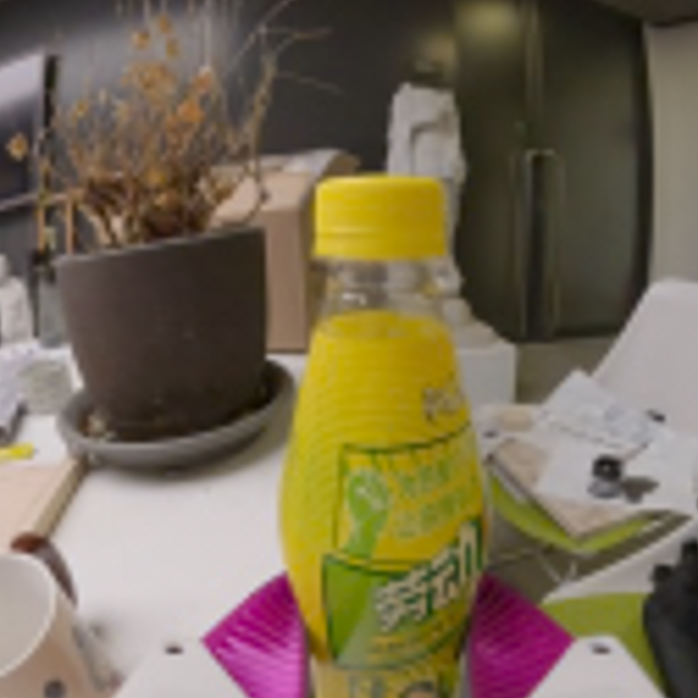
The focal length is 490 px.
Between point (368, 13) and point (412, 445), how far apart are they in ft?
9.555

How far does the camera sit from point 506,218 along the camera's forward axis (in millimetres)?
2973

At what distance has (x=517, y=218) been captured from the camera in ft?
9.789

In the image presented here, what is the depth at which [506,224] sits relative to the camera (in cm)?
298.4

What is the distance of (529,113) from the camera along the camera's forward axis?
2.780m

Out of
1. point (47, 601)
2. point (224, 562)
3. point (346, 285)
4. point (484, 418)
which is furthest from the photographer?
point (484, 418)

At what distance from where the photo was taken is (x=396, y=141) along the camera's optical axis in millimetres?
2097

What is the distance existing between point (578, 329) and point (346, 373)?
3643 millimetres

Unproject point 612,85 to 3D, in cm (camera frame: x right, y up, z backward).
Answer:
(188.7, 201.8, -281.2)

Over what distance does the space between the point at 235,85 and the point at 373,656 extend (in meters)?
2.745

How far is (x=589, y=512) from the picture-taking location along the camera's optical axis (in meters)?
0.698

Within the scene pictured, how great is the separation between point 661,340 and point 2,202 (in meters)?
2.962

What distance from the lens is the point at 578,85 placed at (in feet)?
9.116

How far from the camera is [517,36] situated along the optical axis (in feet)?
8.529

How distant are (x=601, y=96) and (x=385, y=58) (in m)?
1.687

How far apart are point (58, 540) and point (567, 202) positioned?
3427mm

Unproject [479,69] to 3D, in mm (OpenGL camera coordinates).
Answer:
(782, 1806, -2639)

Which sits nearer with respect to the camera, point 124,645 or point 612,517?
point 124,645

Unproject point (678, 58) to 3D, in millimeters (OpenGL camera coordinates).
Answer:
(2415, 2313, -2500)

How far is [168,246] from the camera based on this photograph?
382 mm

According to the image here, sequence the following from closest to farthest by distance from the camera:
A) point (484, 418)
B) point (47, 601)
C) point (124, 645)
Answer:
point (47, 601) → point (124, 645) → point (484, 418)

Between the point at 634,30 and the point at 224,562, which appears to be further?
the point at 634,30

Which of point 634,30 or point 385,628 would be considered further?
point 634,30
